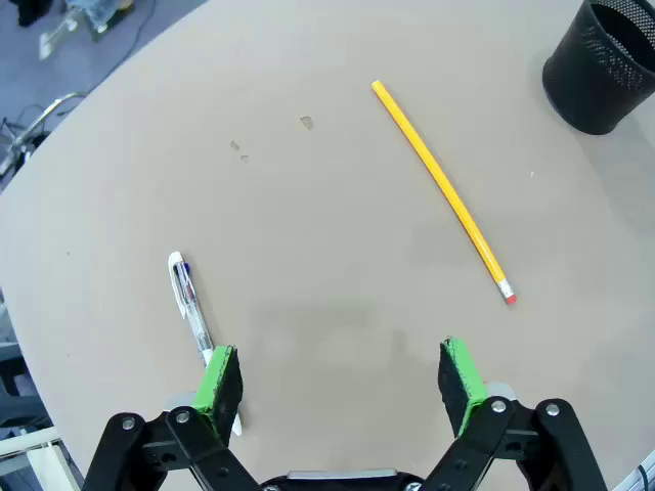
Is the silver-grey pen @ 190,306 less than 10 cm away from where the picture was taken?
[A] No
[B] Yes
[A] No

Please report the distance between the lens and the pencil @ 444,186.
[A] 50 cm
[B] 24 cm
[B] 24 cm

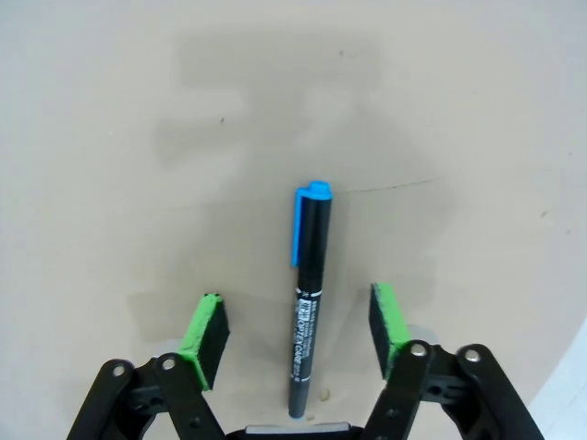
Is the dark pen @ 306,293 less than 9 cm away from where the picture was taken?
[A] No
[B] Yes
[A] No

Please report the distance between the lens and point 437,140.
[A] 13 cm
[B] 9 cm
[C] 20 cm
[A] 13 cm

